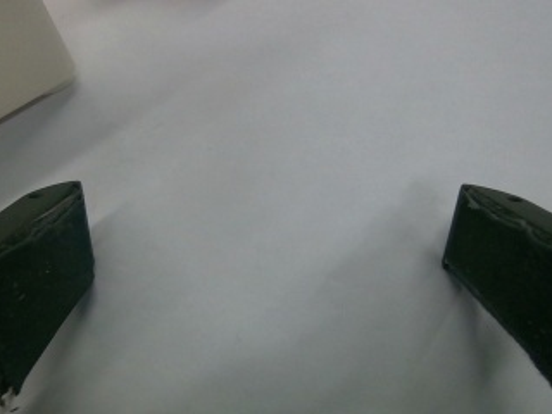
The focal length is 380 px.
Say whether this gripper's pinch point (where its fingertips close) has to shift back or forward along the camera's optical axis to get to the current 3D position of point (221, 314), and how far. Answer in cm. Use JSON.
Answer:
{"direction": "back", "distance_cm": 2.1}

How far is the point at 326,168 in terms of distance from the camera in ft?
0.364

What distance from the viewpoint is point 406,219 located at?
4.22 inches

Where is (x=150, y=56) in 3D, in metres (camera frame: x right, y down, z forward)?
(-0.042, -0.050, 0.121)

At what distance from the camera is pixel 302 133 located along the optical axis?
0.115m

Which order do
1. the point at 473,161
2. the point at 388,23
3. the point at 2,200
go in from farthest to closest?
the point at 388,23 → the point at 473,161 → the point at 2,200

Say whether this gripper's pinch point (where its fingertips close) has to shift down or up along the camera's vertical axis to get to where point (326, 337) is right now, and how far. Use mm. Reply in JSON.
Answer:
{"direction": "down", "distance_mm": 30}

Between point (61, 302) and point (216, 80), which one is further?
point (216, 80)

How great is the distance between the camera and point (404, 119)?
0.397 ft

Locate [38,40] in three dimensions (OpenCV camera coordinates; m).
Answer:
(-0.065, -0.046, 0.097)

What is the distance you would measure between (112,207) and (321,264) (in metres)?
0.058

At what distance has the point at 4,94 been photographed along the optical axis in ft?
0.323

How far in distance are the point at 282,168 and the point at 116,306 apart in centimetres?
5.8

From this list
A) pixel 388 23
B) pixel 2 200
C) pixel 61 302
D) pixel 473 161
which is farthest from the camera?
pixel 388 23

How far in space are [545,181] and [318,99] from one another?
71mm

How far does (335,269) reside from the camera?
99mm

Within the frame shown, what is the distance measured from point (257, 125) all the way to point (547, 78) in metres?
0.101

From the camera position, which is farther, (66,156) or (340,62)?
(340,62)

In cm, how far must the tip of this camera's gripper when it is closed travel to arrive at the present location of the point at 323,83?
4.6

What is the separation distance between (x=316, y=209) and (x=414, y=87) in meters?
0.057

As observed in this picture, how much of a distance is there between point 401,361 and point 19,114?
12.7cm

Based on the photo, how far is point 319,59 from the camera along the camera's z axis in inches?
5.03

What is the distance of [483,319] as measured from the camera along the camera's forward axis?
97 mm

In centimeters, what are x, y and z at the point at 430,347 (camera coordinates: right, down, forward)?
(3.7, 3.4, 9.4)

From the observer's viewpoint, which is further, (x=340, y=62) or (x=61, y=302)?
(x=340, y=62)

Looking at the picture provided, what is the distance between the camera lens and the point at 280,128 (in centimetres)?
11.5

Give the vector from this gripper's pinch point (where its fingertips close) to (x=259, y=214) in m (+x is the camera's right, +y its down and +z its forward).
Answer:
(-0.005, 0.000, -0.009)
